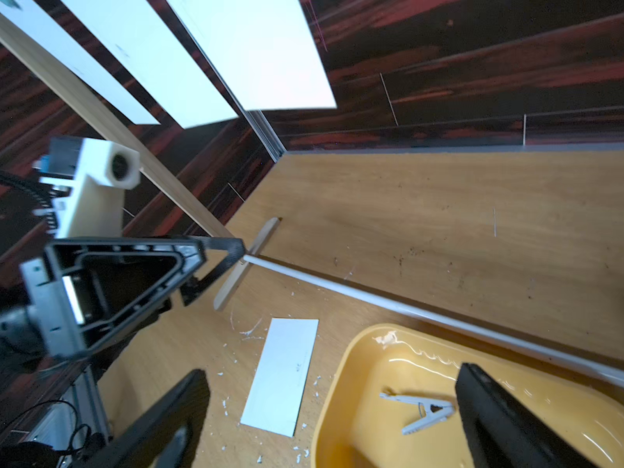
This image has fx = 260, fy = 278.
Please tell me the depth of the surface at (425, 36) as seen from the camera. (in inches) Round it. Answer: 16 in
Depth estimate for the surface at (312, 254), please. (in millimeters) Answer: 511 mm
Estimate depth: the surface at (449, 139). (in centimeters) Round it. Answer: 51 cm
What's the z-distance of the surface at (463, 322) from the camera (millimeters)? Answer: 307 mm
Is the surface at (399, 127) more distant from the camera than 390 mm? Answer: Yes
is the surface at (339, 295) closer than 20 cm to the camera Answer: No
